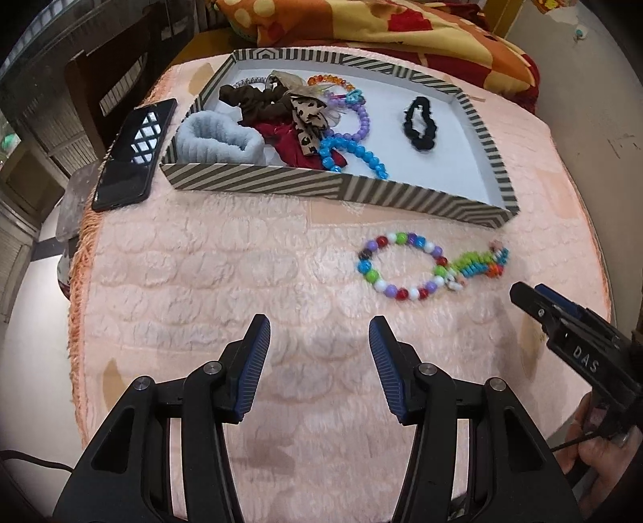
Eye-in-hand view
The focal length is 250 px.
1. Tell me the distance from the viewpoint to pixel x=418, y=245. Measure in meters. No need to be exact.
approximately 0.19 meters
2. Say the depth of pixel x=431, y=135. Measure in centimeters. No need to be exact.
approximately 23 centimeters
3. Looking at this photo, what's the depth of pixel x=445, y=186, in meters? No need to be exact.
approximately 0.22 meters
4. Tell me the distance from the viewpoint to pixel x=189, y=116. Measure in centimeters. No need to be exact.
approximately 16 centimeters
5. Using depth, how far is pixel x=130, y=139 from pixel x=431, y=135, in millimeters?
approximately 346 millimeters
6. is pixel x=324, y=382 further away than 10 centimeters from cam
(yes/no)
yes
